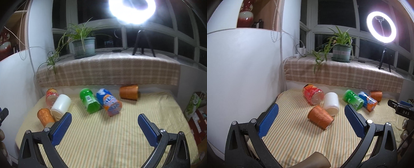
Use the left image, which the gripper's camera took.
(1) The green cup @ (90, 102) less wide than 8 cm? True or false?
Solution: true
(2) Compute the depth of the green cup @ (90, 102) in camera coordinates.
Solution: Somewhere near 30.1 cm.
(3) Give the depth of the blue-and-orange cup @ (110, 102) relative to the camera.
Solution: Looks like 28.4 cm.
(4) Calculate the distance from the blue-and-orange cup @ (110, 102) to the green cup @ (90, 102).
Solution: Around 7.5 cm, point to point.
